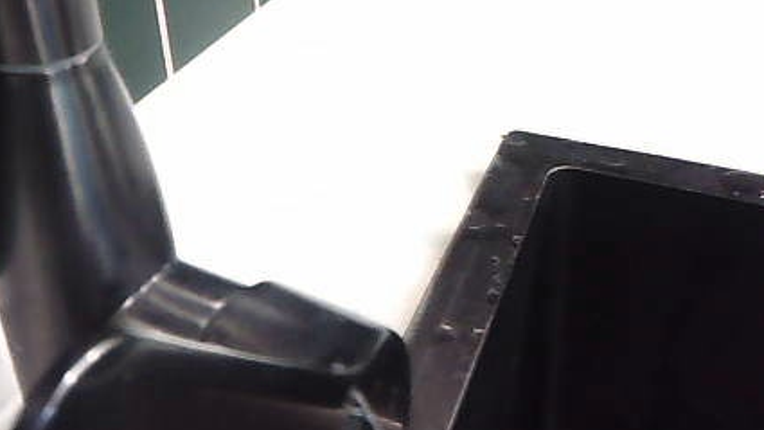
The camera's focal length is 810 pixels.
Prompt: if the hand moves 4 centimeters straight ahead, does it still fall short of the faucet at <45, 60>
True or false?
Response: true

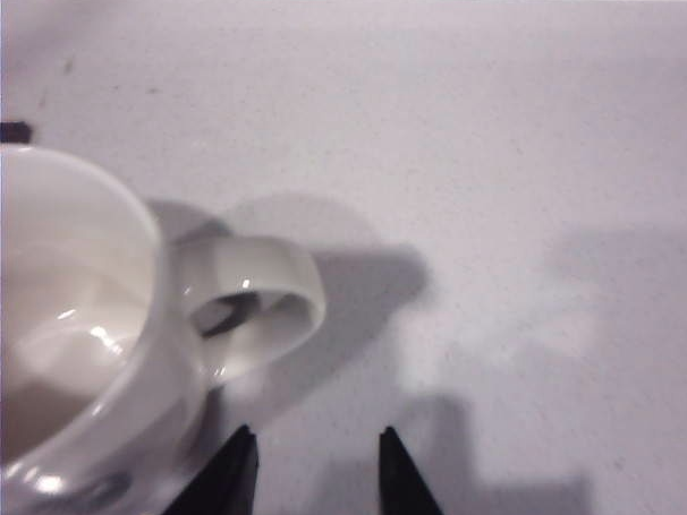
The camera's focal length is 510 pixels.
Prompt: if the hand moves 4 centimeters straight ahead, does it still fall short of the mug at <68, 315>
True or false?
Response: true

